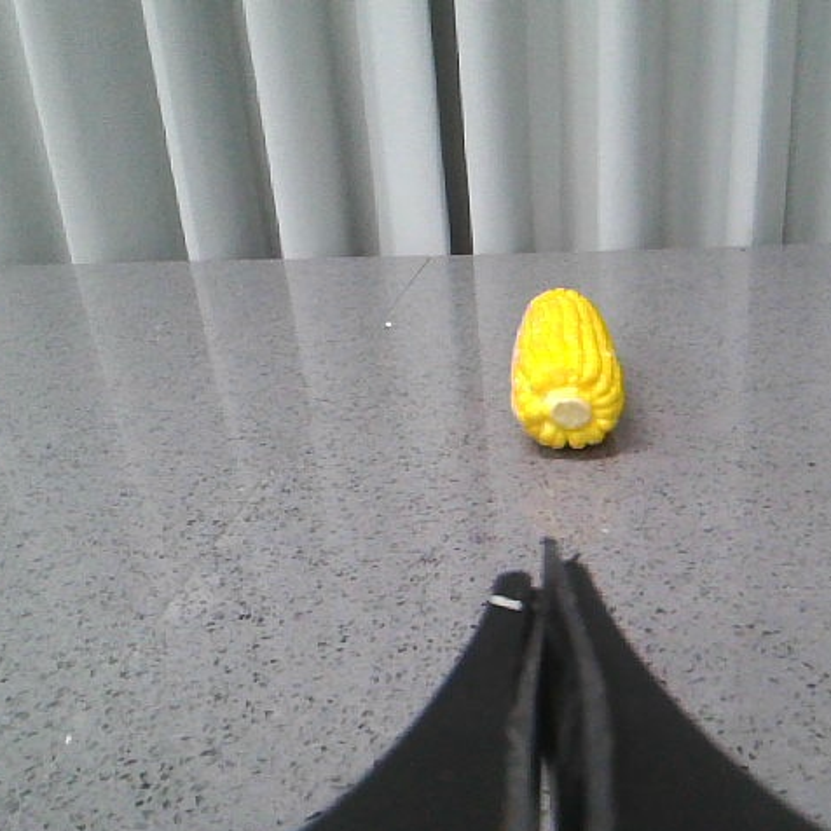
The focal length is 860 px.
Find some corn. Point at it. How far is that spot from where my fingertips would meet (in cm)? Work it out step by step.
Where the fingertips would meet: at (552, 634), depth ~ 11.7 cm
Corn: at (570, 367), depth ~ 36.9 cm
Ahead = object depth - fingertip depth = 36.9 - 11.7 = 25.2 cm
Right of the fingertips ~ 1.4 cm
Down from the fingertips ~ -4.5 cm
Distance = sqrt(ahead**2 + right**2 + down**2) = sqrt(25.2**2 + 1.4**2 + (-4.5)**2) = 25.6 cm
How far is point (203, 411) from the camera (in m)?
0.447
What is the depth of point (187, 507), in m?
0.353
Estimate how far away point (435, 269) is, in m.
0.710
